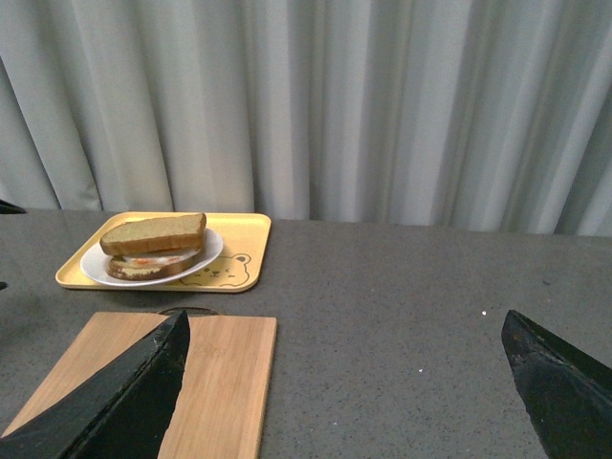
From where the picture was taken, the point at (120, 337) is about 462 mm away.
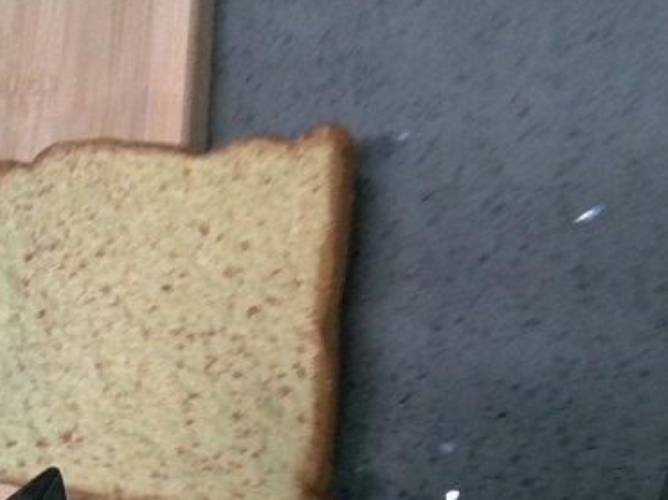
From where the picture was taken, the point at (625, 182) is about 206 mm away.
